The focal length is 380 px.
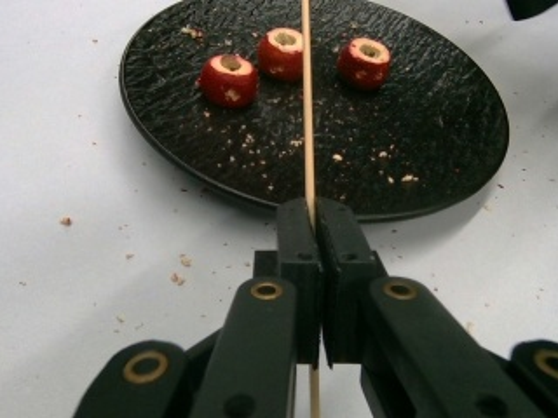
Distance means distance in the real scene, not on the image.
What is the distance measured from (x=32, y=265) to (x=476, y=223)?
0.196 m

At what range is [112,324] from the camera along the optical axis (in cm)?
13.3

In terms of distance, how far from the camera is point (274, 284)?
2.89 inches

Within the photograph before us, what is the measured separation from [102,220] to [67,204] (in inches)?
0.71

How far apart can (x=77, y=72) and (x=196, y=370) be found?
0.705ft

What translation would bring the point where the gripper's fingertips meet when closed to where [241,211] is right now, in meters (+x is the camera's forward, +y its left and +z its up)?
(0.057, 0.025, 0.006)

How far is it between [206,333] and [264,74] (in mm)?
153

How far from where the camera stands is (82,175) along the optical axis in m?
0.172

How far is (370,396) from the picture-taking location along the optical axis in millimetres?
74

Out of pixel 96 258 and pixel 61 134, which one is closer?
pixel 96 258

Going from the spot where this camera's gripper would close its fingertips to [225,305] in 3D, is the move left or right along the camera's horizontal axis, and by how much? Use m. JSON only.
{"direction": "left", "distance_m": 0.028}

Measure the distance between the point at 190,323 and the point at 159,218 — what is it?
5.0 centimetres

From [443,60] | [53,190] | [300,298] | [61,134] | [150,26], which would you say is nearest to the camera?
[300,298]

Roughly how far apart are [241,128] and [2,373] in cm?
13.6

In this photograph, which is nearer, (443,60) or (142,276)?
(142,276)

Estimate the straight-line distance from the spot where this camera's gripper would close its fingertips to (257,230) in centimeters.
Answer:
5.5

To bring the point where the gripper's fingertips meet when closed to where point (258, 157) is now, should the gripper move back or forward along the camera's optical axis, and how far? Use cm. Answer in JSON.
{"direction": "forward", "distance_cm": 6.1}

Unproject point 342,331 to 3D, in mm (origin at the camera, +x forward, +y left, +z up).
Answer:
(78, -13, -25)

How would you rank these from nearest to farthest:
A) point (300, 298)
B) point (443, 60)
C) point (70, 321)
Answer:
1. point (300, 298)
2. point (70, 321)
3. point (443, 60)

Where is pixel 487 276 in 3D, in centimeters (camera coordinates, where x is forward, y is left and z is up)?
(16.6, -9.1, -2.9)

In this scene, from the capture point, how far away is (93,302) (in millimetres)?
137

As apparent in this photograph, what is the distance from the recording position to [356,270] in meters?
0.075

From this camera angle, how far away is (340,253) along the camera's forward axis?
0.078 m

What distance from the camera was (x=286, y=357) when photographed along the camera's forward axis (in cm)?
5.5

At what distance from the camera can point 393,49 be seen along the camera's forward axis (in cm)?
25.3

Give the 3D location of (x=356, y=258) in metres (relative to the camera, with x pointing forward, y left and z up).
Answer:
(0.077, -0.016, -0.010)

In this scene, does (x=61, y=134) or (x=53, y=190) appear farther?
(x=61, y=134)
